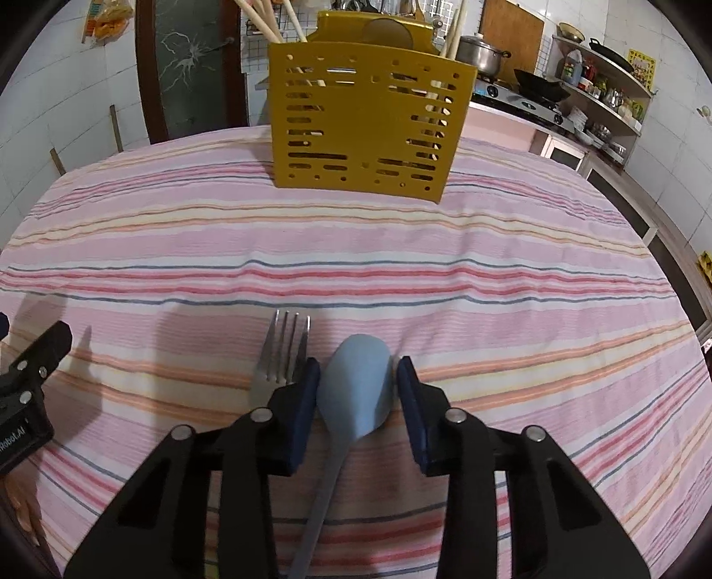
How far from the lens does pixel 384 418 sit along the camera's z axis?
10.9 cm

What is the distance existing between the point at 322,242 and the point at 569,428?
0.642 ft

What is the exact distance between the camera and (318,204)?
0.207 metres

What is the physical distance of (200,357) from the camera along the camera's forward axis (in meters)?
0.120

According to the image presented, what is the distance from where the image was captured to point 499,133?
908 millimetres

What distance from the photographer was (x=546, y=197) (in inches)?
10.58

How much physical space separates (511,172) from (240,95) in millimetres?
1424

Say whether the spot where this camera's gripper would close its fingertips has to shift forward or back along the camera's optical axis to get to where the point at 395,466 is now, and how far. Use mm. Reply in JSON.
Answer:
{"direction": "back", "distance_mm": 31}

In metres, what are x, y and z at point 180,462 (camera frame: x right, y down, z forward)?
(-0.047, 0.045, 0.050)

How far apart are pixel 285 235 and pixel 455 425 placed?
0.154 metres

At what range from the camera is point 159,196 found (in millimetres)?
202

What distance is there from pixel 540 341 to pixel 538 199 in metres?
0.207

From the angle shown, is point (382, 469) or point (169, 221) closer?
point (382, 469)

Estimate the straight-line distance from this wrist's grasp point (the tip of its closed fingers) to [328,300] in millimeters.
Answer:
41

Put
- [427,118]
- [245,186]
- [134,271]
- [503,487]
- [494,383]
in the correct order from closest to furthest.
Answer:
[503,487]
[494,383]
[134,271]
[427,118]
[245,186]

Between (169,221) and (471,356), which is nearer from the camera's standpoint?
(471,356)

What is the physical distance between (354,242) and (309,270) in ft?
0.122

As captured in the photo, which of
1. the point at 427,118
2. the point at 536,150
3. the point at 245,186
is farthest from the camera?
the point at 536,150

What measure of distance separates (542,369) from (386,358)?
98 millimetres

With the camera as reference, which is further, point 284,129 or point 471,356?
point 284,129

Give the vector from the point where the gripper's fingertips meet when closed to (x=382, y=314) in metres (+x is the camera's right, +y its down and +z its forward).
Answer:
(0.012, -0.025, 0.017)

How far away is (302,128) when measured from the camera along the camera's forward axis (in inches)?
7.19

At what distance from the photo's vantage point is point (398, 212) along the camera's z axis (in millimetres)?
209

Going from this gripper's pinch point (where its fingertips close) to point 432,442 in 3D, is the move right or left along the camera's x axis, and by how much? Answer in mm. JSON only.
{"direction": "right", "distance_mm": 21}

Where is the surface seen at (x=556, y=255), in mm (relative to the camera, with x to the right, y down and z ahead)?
(178, -33, 198)

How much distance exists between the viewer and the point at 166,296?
0.139 metres

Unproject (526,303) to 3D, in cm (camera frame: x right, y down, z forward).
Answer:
(11.4, 0.8, 16.0)
